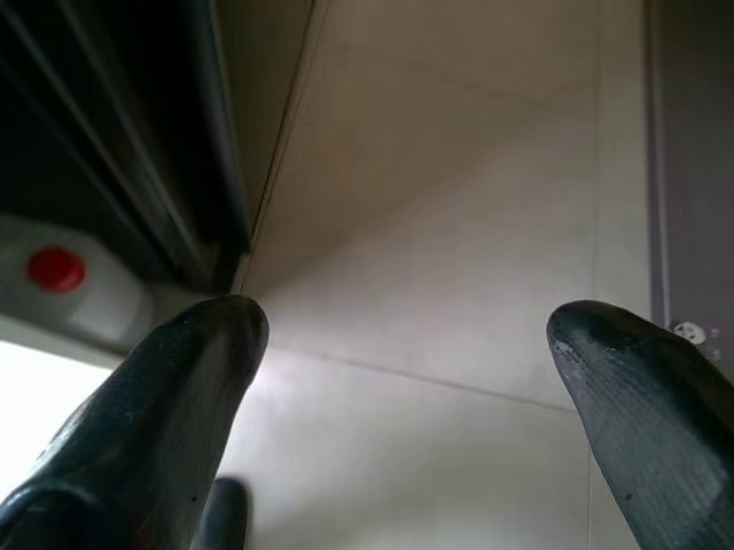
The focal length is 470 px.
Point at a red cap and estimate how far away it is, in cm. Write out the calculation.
Location: (63, 282)
Endpoints: (28, 269), (85, 269)
Apparent span = 85 − 28 = 57 px
True span ≈ 5.5 cm
Distance = focal length × true span / apparent span = 470 × 5.5 / 57 = 45.4 cm
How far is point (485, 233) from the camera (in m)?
0.828
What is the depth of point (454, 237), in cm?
82.0
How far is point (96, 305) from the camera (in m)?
0.506
